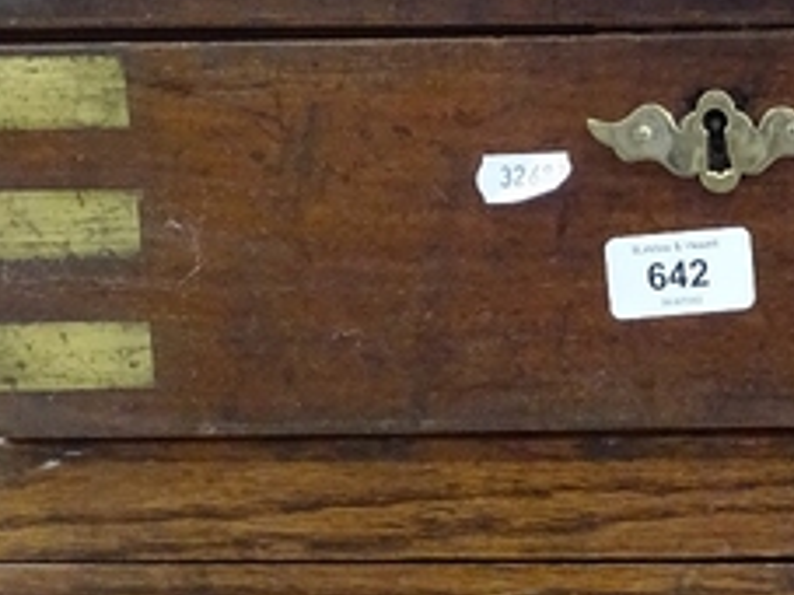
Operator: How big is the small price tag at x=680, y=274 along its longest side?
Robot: Along its longest axis, the small price tag at x=680, y=274 measures 3.7 cm.
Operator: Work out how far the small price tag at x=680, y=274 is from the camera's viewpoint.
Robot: The camera is separated from the small price tag at x=680, y=274 by 85.1 cm.
